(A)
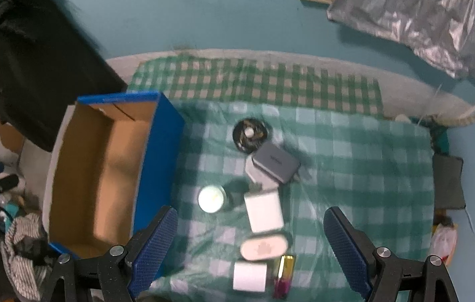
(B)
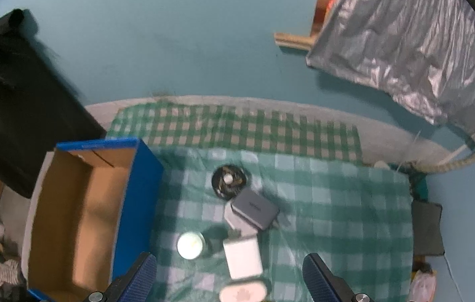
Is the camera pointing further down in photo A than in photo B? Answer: Yes
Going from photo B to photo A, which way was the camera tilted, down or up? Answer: Down
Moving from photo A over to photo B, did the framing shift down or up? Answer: Up
